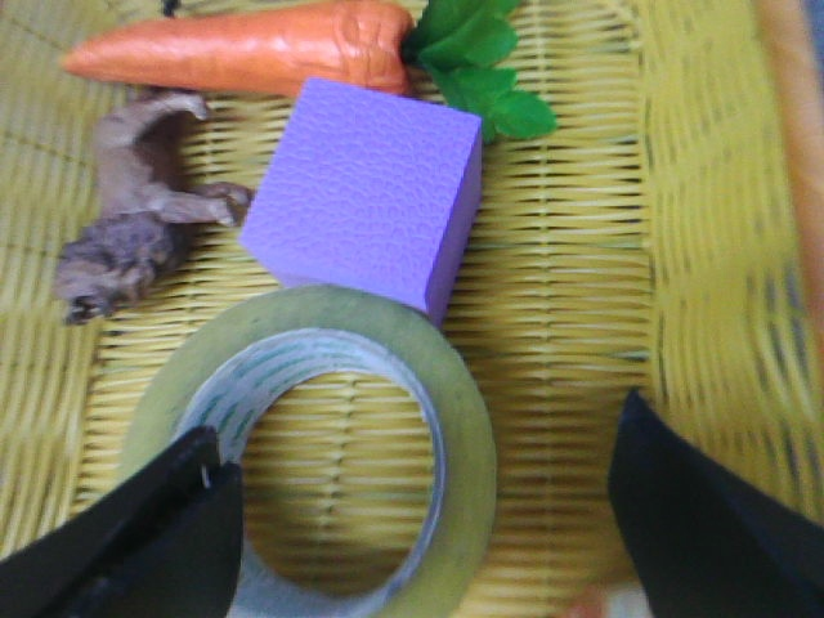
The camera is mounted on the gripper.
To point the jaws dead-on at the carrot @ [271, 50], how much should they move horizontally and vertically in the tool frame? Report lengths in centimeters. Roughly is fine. Left 6 cm, up 7 cm.
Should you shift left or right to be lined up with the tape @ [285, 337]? Left.
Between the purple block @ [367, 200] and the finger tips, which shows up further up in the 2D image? The purple block @ [367, 200].
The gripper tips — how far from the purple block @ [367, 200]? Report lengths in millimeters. 97 mm.
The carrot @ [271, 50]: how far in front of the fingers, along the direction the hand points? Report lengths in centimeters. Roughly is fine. 16 cm.
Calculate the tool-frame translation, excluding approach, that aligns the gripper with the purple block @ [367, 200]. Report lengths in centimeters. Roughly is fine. Left 2 cm, up 3 cm.
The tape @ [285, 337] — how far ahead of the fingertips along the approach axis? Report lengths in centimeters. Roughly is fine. 8 cm.
